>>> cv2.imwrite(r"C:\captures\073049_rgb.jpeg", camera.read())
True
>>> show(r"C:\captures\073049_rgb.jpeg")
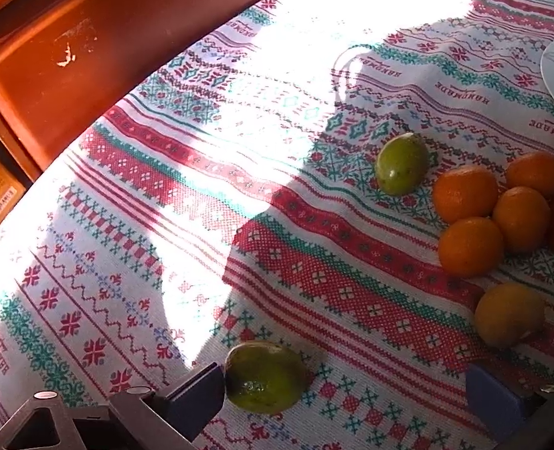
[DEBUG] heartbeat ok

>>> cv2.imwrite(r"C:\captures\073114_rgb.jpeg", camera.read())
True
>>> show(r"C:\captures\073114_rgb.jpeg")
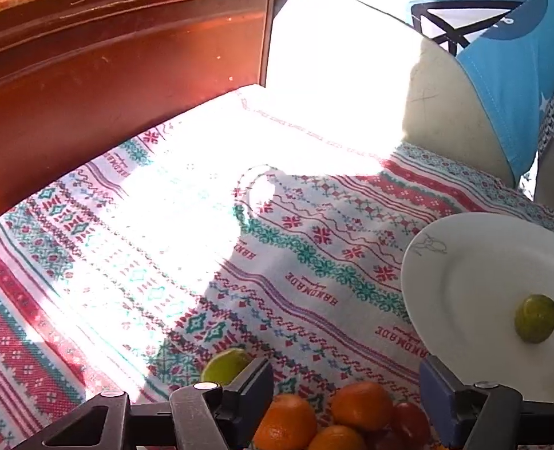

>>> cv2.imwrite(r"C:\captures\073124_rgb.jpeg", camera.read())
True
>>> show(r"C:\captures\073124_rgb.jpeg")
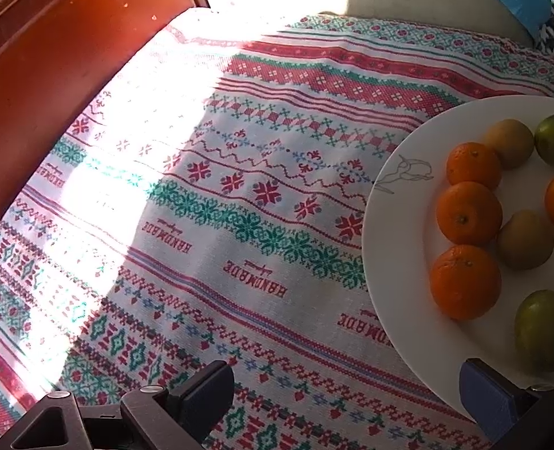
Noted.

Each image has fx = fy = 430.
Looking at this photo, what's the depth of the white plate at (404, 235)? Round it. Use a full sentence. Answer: The distance from the camera to the white plate at (404, 235) comes out to 20 cm.
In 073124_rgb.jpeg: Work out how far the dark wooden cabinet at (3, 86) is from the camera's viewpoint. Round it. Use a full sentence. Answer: The dark wooden cabinet at (3, 86) is at a depth of 27 cm.
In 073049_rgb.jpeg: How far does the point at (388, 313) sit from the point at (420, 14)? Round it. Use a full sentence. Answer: The distance of the point at (420, 14) from the point at (388, 313) is about 29 cm.
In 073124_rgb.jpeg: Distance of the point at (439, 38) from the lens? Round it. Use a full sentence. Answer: The distance between the lens and the point at (439, 38) is 28 cm.
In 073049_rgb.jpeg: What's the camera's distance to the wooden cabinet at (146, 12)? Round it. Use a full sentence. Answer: From where the picture was taken, the wooden cabinet at (146, 12) is about 31 cm away.
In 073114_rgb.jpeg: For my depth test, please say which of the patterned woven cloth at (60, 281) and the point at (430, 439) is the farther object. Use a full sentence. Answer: Of the patterned woven cloth at (60, 281) and the point at (430, 439), the more distant from the viewpoint is the patterned woven cloth at (60, 281).
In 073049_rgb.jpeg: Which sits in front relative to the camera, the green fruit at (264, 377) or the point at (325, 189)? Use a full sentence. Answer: In the depth comparison of the green fruit at (264, 377) and the point at (325, 189), the closer one is the green fruit at (264, 377).
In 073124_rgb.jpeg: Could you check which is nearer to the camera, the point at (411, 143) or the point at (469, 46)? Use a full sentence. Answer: Of the point at (411, 143) and the point at (469, 46), the camera is closer to the point at (411, 143).
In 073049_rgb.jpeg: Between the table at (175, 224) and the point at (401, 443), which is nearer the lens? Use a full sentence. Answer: Of the two, the point at (401, 443) and the table at (175, 224), the one nearest the camera is the point at (401, 443).
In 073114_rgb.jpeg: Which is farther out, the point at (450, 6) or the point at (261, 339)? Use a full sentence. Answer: For the point at (450, 6) versus the point at (261, 339), the deeper object is the point at (450, 6).
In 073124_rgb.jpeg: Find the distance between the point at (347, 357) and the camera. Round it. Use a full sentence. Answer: The camera is separated from the point at (347, 357) by 19 cm.
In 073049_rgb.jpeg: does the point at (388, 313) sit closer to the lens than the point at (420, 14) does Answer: Yes.
